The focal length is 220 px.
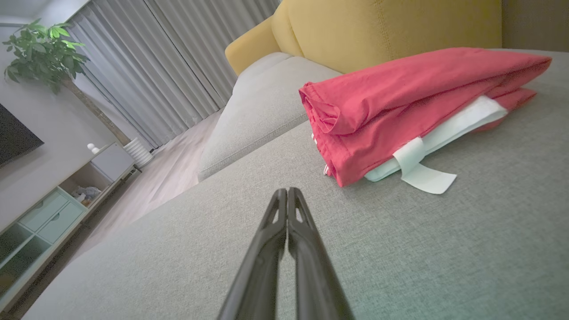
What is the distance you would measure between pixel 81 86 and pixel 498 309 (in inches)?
174.15

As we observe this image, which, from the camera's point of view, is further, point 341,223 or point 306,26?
point 306,26

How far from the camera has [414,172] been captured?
0.193 m

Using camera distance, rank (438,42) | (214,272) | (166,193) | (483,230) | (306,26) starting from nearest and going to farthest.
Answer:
(483,230), (214,272), (438,42), (306,26), (166,193)

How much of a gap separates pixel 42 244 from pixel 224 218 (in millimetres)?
2267

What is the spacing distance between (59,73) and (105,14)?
3.462 ft

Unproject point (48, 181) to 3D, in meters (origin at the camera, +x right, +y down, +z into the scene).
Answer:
(-2.342, 0.039, 2.063)

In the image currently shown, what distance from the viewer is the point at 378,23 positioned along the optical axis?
481 millimetres

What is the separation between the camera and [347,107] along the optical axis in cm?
22.3

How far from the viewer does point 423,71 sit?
20.4cm

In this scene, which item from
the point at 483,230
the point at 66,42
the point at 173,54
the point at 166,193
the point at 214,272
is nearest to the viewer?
the point at 483,230

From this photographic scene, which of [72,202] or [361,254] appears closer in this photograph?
[361,254]

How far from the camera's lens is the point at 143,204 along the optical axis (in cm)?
181.6

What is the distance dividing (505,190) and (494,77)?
0.109 meters

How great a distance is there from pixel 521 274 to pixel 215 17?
3813mm

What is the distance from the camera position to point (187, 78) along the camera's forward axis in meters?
3.317

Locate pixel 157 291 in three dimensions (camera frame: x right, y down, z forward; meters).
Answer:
(-0.142, 0.128, 0.240)

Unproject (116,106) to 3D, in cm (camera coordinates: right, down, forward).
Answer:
(-265.4, -113.1, 338.1)

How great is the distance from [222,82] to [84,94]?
1.789 meters

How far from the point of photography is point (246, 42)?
8.078 feet

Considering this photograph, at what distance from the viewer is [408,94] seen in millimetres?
193

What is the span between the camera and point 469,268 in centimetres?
12.8
